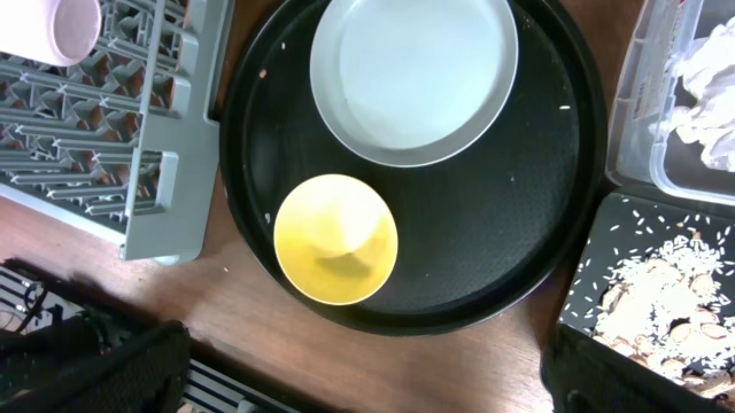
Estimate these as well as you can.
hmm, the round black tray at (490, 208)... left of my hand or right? right
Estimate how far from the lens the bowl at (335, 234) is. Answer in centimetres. about 38.7 centimetres
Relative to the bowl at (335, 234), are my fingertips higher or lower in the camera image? lower
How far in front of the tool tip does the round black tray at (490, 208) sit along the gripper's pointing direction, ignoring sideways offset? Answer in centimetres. about 24.3 centimetres
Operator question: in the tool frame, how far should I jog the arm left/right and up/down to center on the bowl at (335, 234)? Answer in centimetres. 3.1 centimetres left and 11.7 centimetres down
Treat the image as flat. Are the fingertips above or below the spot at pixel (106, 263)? below
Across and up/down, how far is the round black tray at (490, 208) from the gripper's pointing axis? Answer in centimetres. 11.6 centimetres right and 7.5 centimetres down
